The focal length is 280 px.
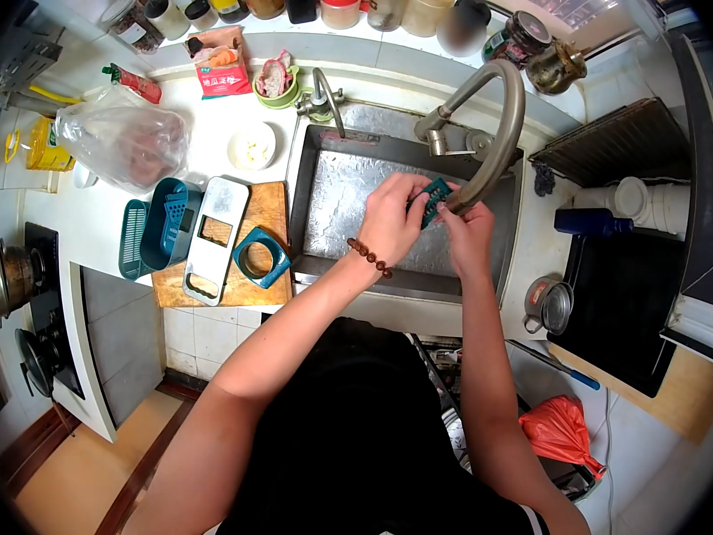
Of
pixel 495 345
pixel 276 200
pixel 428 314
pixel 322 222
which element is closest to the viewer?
pixel 495 345

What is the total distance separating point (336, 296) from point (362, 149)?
562 millimetres

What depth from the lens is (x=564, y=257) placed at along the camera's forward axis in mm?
645

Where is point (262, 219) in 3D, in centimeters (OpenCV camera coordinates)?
(-20.4, -10.4, 56.5)

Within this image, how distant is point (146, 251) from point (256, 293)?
0.29m

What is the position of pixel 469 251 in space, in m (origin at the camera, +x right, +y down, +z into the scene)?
(0.152, -0.021, 0.349)

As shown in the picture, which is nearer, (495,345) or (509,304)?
(495,345)

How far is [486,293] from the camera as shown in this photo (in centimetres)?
34.9

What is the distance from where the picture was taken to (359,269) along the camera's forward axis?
1.085 feet

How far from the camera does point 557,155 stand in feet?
1.70

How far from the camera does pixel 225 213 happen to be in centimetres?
54.3

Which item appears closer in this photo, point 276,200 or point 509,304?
point 276,200

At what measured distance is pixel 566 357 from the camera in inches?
23.63

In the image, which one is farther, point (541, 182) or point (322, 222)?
point (322, 222)

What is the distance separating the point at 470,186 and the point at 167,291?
0.70m

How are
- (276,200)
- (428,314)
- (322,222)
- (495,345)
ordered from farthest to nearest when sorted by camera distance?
(322,222) > (428,314) > (276,200) > (495,345)

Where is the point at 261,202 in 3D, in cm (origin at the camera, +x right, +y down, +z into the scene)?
(-20.6, -14.0, 56.0)

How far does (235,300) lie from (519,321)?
749 millimetres

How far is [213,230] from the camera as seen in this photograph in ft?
1.85

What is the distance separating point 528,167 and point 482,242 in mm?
446

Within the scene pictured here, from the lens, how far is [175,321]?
4.552 ft

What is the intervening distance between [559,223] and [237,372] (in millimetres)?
841

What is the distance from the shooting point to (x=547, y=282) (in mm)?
600
